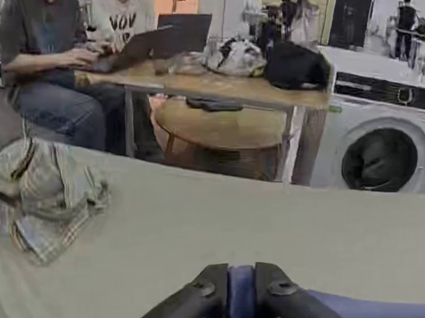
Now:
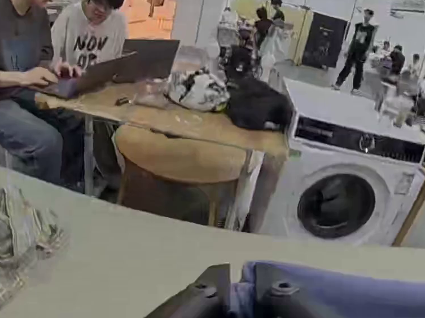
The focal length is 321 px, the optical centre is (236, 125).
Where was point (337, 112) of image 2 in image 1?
[372, 70]
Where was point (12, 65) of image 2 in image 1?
[47, 49]
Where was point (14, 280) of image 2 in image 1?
[65, 235]
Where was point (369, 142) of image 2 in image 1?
[407, 94]
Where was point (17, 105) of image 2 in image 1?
[57, 86]
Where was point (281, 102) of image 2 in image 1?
[317, 61]
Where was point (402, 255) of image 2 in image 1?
out of view
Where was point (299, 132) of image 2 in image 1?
[337, 87]
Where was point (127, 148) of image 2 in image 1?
[168, 123]
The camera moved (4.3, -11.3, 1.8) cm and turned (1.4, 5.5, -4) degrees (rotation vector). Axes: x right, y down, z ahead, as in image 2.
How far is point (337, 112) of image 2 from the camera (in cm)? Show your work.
Match in image 1: (372, 70)
Lens distortion: too large to triangulate
Depth by eye: about 129.6 cm
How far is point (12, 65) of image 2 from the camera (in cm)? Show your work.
Match in image 1: (47, 49)
Lens distortion: too large to triangulate
Depth by eye: about 118.3 cm
